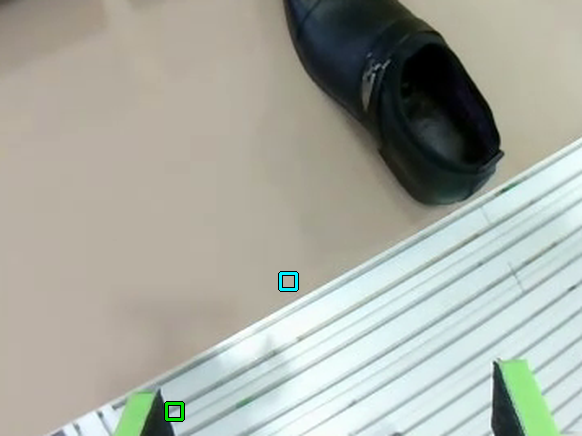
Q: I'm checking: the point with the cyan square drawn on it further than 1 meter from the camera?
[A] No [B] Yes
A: [A]
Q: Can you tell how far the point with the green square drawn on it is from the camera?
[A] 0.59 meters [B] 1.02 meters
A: [A]
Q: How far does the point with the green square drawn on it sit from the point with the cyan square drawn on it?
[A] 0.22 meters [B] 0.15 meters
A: [A]
